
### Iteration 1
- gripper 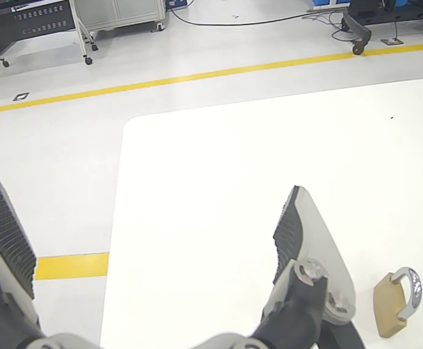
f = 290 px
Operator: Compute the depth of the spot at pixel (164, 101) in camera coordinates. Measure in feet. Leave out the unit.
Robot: 6.6
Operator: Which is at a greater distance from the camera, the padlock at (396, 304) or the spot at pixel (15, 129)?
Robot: spot at pixel (15, 129)
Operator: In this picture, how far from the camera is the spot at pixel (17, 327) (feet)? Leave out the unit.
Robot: 0.2
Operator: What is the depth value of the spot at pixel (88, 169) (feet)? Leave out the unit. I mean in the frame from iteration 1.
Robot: 5.0
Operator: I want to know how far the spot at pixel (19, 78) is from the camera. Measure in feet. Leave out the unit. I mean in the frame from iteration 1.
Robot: 8.1

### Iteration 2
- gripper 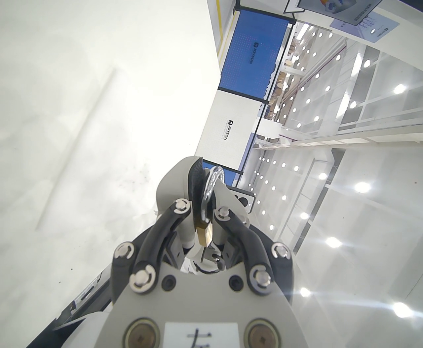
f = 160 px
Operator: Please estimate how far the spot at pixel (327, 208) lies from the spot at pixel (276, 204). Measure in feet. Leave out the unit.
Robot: 7.0
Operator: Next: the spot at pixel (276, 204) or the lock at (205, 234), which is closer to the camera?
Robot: lock at (205, 234)
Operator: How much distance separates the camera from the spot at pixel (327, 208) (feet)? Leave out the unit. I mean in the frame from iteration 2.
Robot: 14.4
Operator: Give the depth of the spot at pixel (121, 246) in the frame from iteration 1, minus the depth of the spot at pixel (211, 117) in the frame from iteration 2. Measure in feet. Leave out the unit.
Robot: -9.4
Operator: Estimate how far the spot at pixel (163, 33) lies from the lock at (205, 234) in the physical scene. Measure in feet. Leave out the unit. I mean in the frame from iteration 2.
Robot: 0.9
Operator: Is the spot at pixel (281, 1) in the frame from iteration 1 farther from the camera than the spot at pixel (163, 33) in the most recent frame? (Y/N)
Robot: Y
